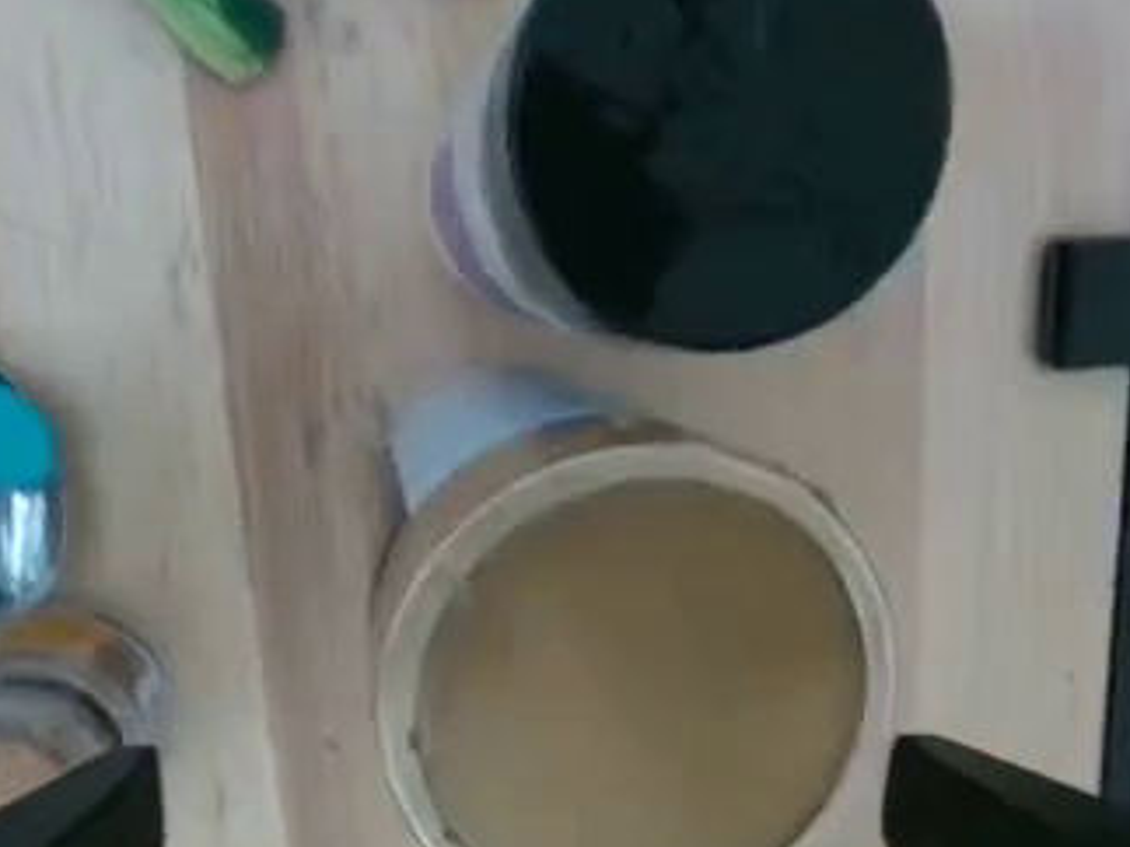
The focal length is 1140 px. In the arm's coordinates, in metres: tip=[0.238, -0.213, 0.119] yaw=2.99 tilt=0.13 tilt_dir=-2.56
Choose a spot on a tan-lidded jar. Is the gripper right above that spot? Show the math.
Tan-lidded jar: at (631, 673)
Where the gripper would land: (487, 708)
Gap right in the picture ~ 0.016 m
Gap up in the picture ~ 0.002 m
Picture right, in the arm's axes = (cos(yaw), sin(yaw)) = (cos(2.99), sin(2.99)) = (-0.989, 0.151)
Picture up, in the arm's axes = (-sin(yaw), cos(yaw)) = (-0.151, -0.989)
Move = gap right * picture right + gap up * picture up = 0.016 * (-0.989, 0.151) + 0.002 * (-0.151, -0.989) = (-0.016, 0.000) m
Target = tip + move = (0.238, -0.213) + (-0.016, 0.000) = (0.222, -0.213) m
Distance to move = sqrt((-0.016)**2 + 0.000**2) = 0.016 m
Lined up (within 0.02 m)? 0.016 < 0.02, so yes
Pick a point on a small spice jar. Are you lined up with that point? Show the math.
Small spice jar: at (19, 726)
Where the gripper would land: (487, 708)
Gap right in the picture ~ -0.068 m
Gap up in the picture ~ -0.025 m
Picture right, in the arm's axes = (cos(yaw), sin(yaw)) = (cos(2.99), sin(2.99)) = (-0.989, 0.151)
Picture up, in the arm's axes = (-sin(yaw), cos(yaw)) = (-0.151, -0.989)
Move = gap right * picture right + gap up * picture up = -0.068 * (-0.989, 0.151) + (-0.025) * (-0.151, -0.989) = (0.071, 0.014) m
Target = tip + move = (0.238, -0.213) + (0.071, 0.014) = (0.309, -0.199) m
Distance to move = sqrt(0.071**2 + 0.014**2) = 0.072 m
Lined up (within 0.02 m)? 0.072 >= 0.02, so no
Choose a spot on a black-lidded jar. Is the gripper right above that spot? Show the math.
Black-lidded jar: at (718, 131)
Where the gripper would land: (487, 708)
Gap right in the picture ~ 0.020 m
Gap up in the picture ~ 0.060 m
Picture right, in the arm's axes = (cos(yaw), sin(yaw)) = (cos(2.99), sin(2.99)) = (-0.989, 0.151)
Picture up, in the arm's axes = (-sin(yaw), cos(yaw)) = (-0.151, -0.989)
Move = gap right * picture right + gap up * picture up = 0.020 * (-0.989, 0.151) + 0.060 * (-0.151, -0.989) = (-0.029, -0.056) m
Target = tip + move = (0.238, -0.213) + (-0.029, -0.056) = (0.209, -0.269) m
Distance to move = sqrt((-0.029)**2 + (-0.056)**2) = 0.063 m
Lined up (within 0.02 m)? 0.063 >= 0.02, so no
